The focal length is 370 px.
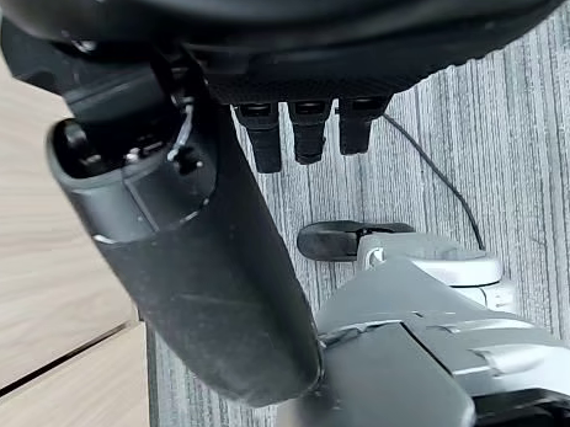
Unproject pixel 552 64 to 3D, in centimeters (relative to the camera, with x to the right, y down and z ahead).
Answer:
(38.8, -21.7, 55.8)

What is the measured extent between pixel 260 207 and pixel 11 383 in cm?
47.8

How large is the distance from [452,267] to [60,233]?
1.552ft

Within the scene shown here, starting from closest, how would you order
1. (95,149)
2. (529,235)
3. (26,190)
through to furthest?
(95,149) → (26,190) → (529,235)

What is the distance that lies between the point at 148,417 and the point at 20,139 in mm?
527

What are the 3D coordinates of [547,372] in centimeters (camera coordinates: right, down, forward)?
(9.0, 5.4, 13.4)

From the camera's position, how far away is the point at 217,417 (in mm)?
656

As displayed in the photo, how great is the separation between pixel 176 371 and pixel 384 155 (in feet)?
1.69

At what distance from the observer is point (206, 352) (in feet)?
0.27

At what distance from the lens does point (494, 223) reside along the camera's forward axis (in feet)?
1.90

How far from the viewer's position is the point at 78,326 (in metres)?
0.51

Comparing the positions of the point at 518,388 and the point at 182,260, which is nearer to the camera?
the point at 182,260

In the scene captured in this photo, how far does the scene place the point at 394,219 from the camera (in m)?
0.60

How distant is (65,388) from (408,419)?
0.50 m

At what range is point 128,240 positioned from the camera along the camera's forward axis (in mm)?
62

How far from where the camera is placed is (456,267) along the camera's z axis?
341 mm

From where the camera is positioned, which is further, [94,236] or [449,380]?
[449,380]

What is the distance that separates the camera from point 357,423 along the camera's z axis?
0.380 feet

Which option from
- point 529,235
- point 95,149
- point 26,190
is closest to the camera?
point 95,149

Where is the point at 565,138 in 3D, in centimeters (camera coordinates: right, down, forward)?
(40.7, -11.0, 56.0)

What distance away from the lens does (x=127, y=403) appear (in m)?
0.61

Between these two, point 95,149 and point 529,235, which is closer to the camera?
point 95,149

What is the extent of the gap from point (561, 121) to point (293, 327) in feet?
2.09
